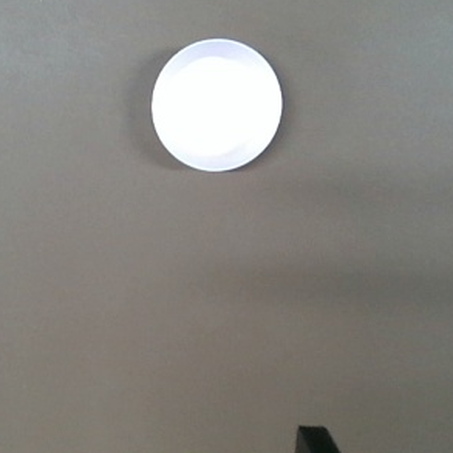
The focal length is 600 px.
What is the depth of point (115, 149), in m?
0.61
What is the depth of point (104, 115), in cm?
60.2
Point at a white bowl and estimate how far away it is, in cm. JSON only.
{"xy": [217, 91], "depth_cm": 58.1}
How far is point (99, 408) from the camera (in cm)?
66.9
